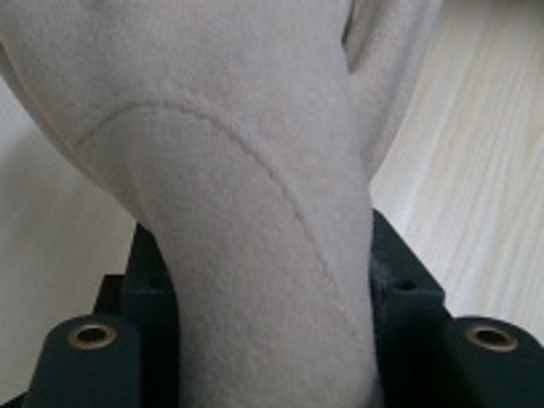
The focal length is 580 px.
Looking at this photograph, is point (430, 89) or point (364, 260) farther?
point (430, 89)

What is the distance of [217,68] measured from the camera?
0.08 m

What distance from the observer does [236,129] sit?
80 millimetres

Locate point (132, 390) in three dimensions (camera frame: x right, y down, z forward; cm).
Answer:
(-1.5, 2.0, 6.2)

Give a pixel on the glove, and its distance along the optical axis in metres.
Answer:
(228, 140), 0.080 metres

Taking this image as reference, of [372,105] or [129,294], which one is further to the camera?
[372,105]

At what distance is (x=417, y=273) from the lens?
0.09 meters

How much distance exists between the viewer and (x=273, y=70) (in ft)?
0.27

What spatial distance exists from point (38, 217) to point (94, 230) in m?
0.02

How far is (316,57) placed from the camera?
3.45 inches

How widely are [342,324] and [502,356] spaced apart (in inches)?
0.75

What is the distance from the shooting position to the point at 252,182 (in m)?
0.08

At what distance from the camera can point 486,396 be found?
0.216 ft

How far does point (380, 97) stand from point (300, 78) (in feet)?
0.09

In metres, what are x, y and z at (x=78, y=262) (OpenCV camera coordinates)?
(-0.062, 0.019, 0.179)

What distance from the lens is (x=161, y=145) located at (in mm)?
80

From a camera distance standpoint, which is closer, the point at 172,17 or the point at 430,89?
the point at 172,17

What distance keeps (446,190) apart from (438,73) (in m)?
0.06
